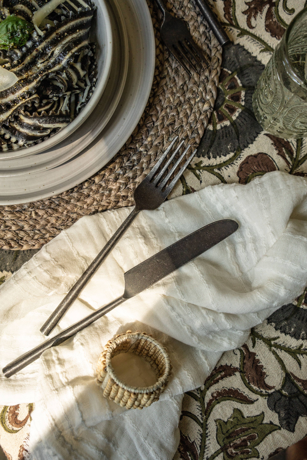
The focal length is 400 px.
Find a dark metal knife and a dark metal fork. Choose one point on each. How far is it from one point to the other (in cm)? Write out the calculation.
Dark metal knife: at (138, 281), depth ≈ 32.7 cm
Dark metal fork: at (142, 201), depth ≈ 34.5 cm
Difference in the image plane ≈ 6.7 cm
Depth difference = 34.5 − 32.7 = 1.8 cm
Straight-line distance = √(difference in the image plane² + depth difference²) = √(6.7² + 1.8²) = 6.9 cm
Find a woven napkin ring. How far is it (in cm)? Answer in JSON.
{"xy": [143, 351], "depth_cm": 32.7}
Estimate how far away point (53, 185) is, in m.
0.325
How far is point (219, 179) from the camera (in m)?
0.362
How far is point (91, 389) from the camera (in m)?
0.313
